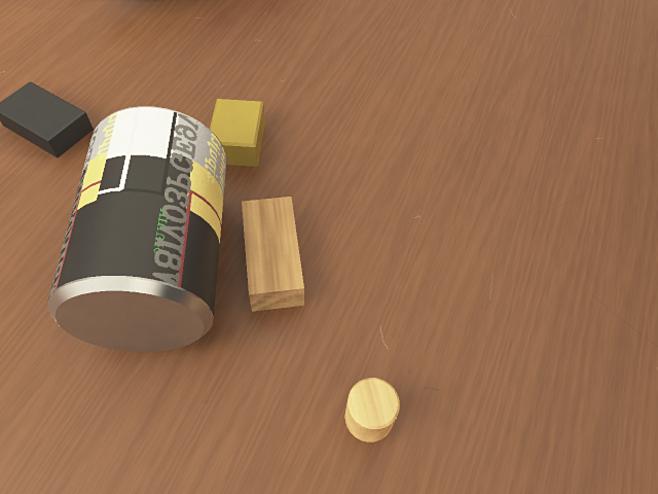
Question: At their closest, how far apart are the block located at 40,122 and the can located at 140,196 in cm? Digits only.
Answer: 5.4

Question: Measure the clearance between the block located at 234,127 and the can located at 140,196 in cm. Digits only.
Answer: 2.0

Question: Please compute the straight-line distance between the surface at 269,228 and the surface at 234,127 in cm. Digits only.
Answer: 8.2

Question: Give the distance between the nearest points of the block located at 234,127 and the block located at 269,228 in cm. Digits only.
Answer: 4.2

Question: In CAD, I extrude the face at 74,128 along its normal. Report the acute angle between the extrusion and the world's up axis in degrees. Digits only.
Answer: 89

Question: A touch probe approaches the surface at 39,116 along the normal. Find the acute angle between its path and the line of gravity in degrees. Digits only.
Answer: 0

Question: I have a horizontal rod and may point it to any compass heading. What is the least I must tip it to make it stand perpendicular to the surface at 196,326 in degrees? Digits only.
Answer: 0

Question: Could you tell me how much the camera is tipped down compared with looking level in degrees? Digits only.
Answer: 57

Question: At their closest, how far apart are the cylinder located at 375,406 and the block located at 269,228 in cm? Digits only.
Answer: 5.9

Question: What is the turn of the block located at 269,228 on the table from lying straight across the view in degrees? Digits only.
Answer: 82

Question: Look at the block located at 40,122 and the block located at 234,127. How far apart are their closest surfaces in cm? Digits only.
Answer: 8.4

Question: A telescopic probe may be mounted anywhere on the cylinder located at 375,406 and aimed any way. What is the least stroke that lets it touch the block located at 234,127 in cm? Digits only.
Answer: 16.3

